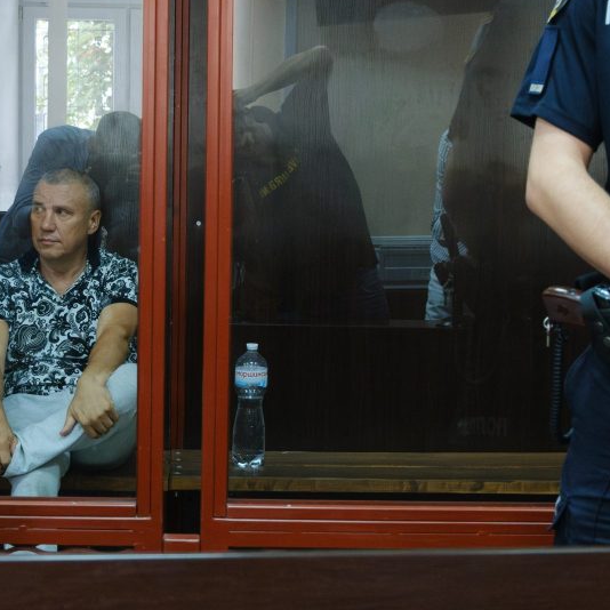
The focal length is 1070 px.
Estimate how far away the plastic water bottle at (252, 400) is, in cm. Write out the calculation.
Edge pixels: (252, 342), (246, 475)
Physical size: about 29.6 cm
Apparent size = sqrt((252 - 246)^2 + (475 - 342)^2) = 133 px
Depth = focal length * physical size / apparent size = 1070 * 29.6 / 133 = 238.1 cm
